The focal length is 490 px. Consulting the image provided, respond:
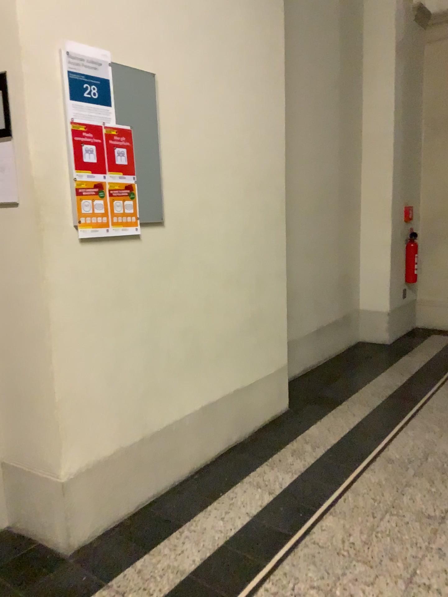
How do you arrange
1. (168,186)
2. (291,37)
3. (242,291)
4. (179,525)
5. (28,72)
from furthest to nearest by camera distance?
(291,37), (242,291), (168,186), (179,525), (28,72)

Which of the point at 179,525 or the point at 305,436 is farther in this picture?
the point at 305,436

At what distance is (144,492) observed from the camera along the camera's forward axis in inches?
86.4

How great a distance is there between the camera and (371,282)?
15.0ft

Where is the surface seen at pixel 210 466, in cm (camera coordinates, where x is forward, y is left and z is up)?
(248, 7, -88)

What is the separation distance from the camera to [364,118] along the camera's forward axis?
4.30 metres

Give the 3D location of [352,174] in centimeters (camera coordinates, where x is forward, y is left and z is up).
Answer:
(439, -115, 104)

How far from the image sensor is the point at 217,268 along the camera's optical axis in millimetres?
2527

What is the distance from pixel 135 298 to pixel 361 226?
295 cm

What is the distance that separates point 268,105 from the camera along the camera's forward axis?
2791mm

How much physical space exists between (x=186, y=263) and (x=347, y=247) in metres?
2.47

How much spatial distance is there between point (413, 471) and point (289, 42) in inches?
111

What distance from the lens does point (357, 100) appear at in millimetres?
4305

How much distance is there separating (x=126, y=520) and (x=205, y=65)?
2.07m

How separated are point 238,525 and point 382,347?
2.99m

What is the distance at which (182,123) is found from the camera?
223 cm

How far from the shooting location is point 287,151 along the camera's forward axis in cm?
348

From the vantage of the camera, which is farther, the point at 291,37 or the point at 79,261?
the point at 291,37

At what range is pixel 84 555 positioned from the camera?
6.12 ft

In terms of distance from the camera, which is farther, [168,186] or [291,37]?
[291,37]

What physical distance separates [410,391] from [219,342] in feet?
5.10

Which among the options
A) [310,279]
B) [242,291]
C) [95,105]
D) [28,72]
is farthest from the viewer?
[310,279]

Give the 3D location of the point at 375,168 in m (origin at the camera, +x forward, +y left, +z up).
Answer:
(4.39, -1.36, 1.11)
